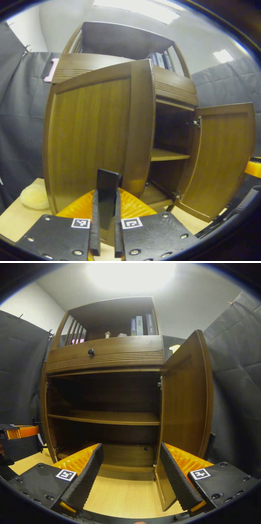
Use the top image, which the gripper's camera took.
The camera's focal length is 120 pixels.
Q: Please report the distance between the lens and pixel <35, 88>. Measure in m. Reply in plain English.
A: Close to 0.487 m.
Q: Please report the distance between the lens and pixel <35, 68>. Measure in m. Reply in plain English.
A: Close to 0.483 m.
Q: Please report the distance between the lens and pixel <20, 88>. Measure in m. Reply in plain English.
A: Close to 0.425 m.
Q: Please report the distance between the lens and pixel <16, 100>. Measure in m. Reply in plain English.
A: Close to 0.414 m.
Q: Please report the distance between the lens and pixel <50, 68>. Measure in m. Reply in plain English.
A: Close to 0.546 m.
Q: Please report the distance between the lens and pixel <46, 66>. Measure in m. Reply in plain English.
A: Close to 0.526 m.
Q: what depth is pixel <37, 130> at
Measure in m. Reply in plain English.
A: That's 0.488 m.
